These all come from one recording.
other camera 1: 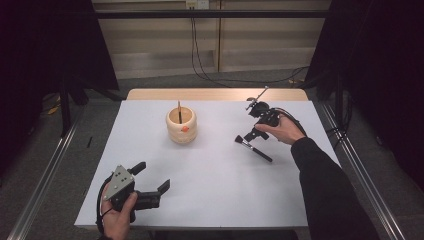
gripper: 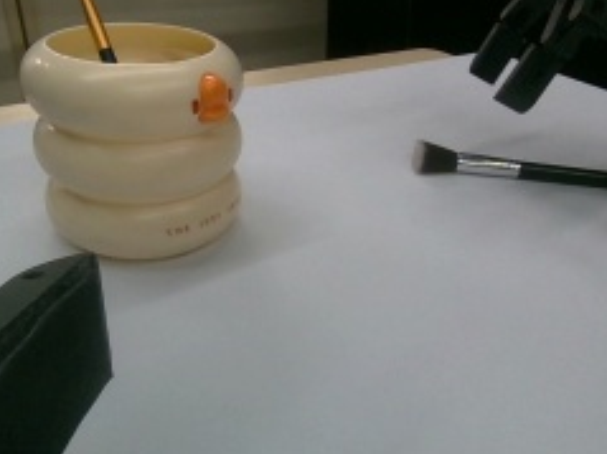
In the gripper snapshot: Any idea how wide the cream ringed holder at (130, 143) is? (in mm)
96 millimetres.
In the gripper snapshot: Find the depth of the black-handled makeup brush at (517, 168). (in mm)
393 millimetres.
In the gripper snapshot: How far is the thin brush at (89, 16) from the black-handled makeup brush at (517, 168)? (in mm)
290 millimetres.
